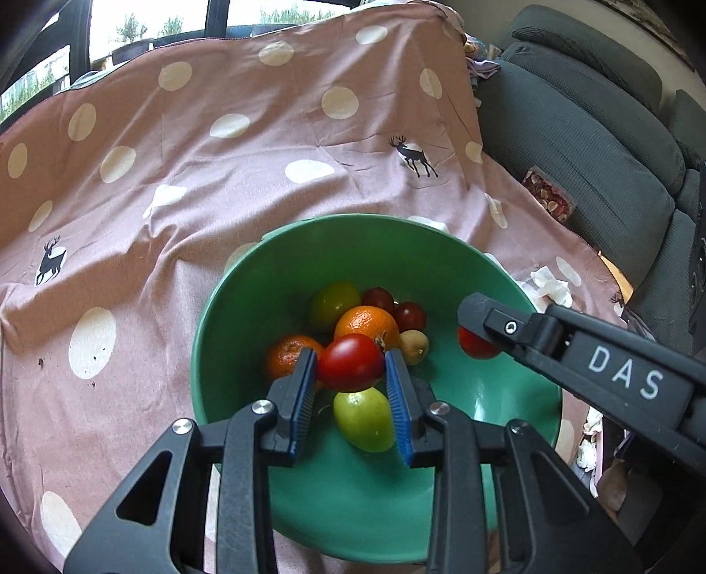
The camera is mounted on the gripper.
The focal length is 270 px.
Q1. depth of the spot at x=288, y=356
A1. The camera is 6.0 in from the spot at x=288, y=356.

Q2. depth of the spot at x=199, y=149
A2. The camera is 12.3 in from the spot at x=199, y=149.

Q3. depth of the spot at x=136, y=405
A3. The camera is 5.3 in from the spot at x=136, y=405.

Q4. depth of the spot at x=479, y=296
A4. The camera is 4.5 in from the spot at x=479, y=296.

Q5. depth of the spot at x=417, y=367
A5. The camera is 7.8 in from the spot at x=417, y=367.

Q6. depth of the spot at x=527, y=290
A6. The camera is 11.6 in from the spot at x=527, y=290.

